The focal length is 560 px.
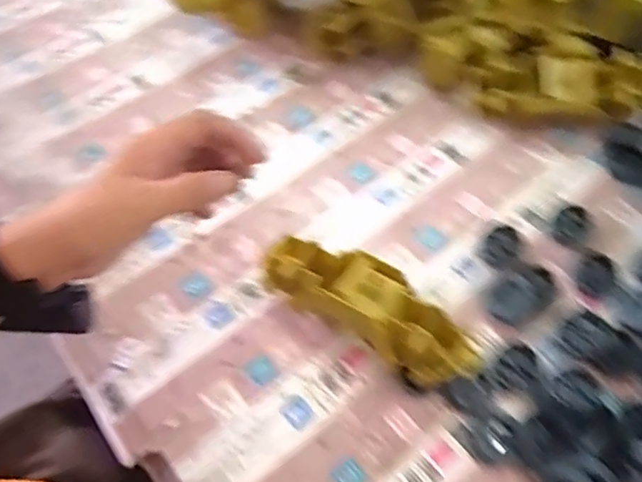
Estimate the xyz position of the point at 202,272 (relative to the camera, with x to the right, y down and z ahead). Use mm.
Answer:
(-103, 27, 488)

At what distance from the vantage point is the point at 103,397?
0.447 metres

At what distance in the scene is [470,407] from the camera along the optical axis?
42.9 cm

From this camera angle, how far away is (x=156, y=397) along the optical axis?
439 mm

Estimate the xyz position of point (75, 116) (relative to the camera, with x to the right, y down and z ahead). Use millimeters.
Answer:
(-258, -130, 589)

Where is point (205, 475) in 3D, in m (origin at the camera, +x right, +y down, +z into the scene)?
(-0.084, 0.170, 0.407)

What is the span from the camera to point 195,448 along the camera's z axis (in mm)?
417

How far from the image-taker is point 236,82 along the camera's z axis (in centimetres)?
60.8

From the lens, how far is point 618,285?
47.2 centimetres

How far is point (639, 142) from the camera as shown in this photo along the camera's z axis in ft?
1.728

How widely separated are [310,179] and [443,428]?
10.07 inches

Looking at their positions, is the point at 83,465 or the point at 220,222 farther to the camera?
the point at 220,222

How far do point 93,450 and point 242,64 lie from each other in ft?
1.351

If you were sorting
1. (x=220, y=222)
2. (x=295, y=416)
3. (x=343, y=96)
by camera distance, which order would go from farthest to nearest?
(x=343, y=96) > (x=220, y=222) > (x=295, y=416)

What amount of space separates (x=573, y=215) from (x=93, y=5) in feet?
1.962

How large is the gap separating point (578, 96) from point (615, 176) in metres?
0.084

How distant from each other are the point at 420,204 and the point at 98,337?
11.89 inches

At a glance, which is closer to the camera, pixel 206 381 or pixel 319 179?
pixel 206 381

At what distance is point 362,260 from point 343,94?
0.770ft

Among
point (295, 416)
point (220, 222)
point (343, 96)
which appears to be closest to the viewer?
point (295, 416)

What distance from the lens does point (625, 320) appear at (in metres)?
0.462

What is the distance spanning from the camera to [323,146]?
0.566m
